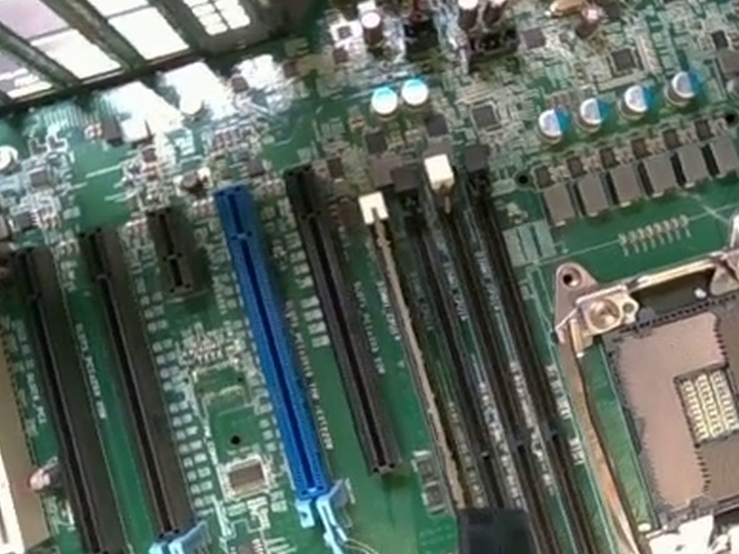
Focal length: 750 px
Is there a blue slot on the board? Yes, one long slot is blue.
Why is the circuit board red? It's green, not red.
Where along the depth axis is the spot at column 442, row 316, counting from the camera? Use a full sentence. The range from the camera to the spot at column 442, row 316 is 21.9 cm.
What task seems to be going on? Assembling or servicing a computer
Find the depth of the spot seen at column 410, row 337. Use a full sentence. The spot seen at column 410, row 337 lies at roughly 21.9 cm from the camera.
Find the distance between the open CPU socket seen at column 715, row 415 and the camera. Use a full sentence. The open CPU socket seen at column 715, row 415 appears at a camera distance of 21.3 cm.
